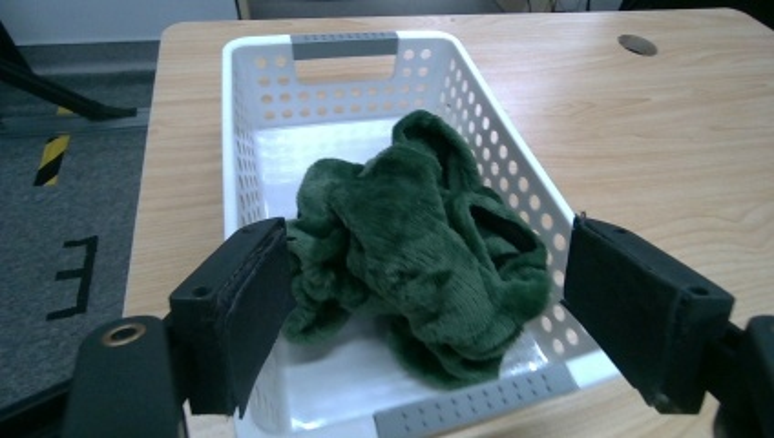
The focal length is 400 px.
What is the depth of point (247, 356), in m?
0.074
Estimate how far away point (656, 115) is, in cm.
40.2
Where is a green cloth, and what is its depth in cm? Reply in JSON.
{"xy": [415, 250], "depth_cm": 17.5}
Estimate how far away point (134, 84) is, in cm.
127.2
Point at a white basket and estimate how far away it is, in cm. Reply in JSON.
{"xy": [331, 387], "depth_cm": 21.3}
